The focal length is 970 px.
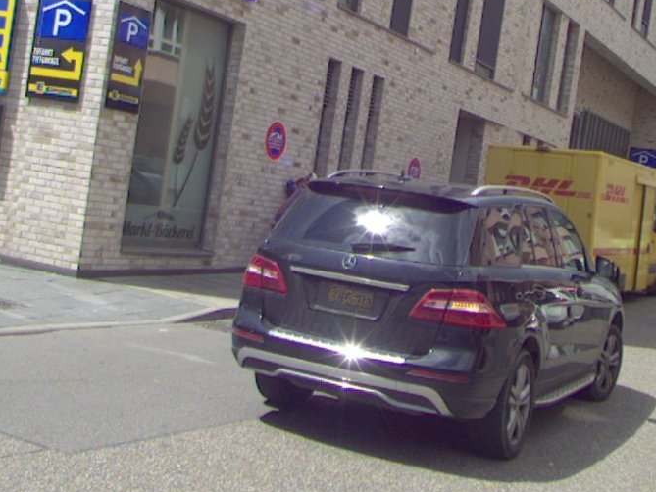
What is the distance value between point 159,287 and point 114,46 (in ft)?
9.44

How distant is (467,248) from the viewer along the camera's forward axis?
19.3 feet

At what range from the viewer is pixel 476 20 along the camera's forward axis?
20.7 m

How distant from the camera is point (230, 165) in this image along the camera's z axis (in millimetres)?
13978

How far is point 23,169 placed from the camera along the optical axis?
39.5ft

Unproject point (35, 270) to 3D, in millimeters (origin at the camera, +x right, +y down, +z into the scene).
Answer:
(-3575, 287, 11876)

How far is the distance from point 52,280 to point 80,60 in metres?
2.59

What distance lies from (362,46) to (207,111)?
13.1ft

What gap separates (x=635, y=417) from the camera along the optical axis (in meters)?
8.48

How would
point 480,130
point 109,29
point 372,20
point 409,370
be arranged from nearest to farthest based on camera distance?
point 409,370 < point 109,29 < point 372,20 < point 480,130

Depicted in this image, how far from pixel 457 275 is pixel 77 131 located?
7.25m

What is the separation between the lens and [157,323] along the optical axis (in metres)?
10.1

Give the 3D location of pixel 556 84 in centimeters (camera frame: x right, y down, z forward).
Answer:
(612, -418, 2573)

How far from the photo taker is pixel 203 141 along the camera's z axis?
13.7m

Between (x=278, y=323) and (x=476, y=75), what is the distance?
15611mm

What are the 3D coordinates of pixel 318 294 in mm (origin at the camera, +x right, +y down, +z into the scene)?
(-63, 290, 6112)

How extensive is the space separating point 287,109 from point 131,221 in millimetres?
3424

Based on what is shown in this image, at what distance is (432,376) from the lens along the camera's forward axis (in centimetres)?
565

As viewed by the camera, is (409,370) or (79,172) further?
(79,172)

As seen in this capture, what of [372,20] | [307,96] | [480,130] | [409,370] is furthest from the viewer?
[480,130]

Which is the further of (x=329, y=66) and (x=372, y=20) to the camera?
(x=372, y=20)

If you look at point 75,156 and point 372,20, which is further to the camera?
point 372,20

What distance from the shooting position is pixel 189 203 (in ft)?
45.2
